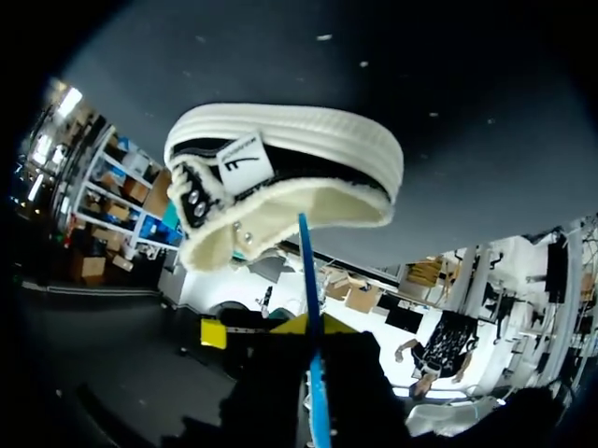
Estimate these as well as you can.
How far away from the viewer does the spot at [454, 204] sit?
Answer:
14 centimetres.
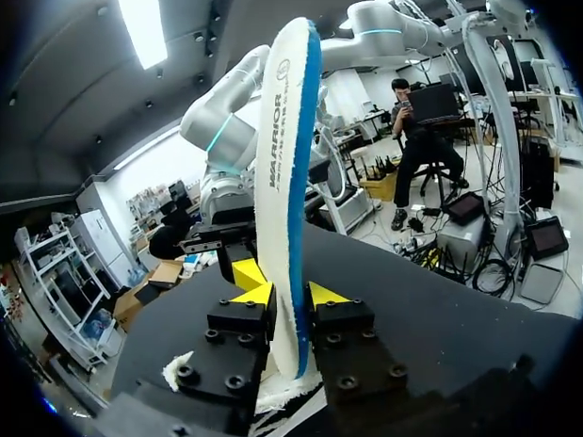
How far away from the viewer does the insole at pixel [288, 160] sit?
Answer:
8 centimetres.
